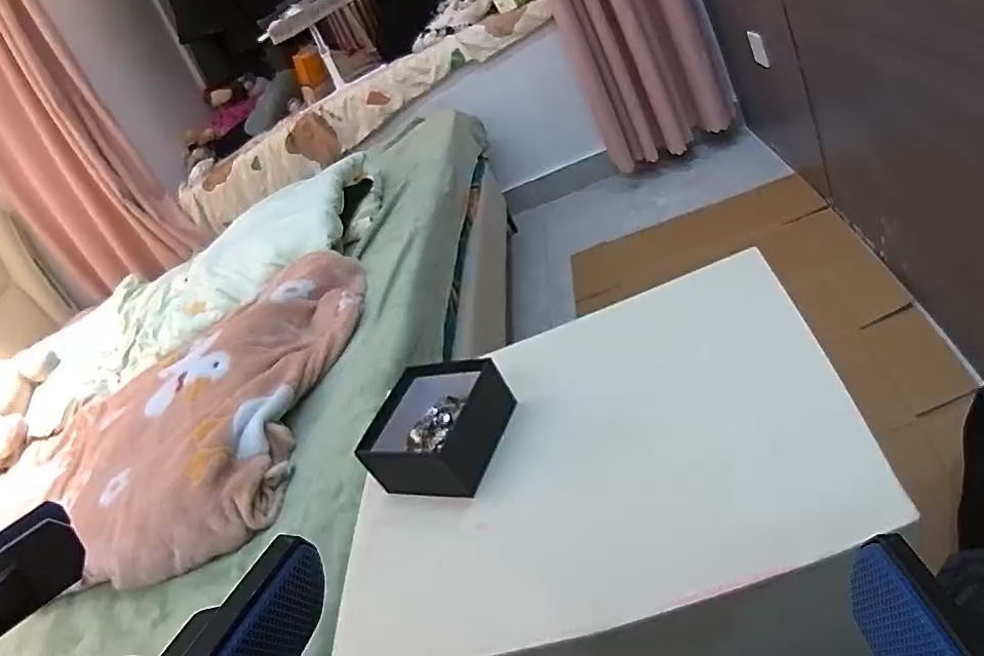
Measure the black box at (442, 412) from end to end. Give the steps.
Physical size ≈ 13.5 cm
Edges: (405, 493), (467, 361)
Apparent size = √((467 - 405)² + (493 - 361)²) = 146 px
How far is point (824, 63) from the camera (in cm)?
105.0
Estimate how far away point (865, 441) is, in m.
0.395
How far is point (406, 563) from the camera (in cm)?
48.3
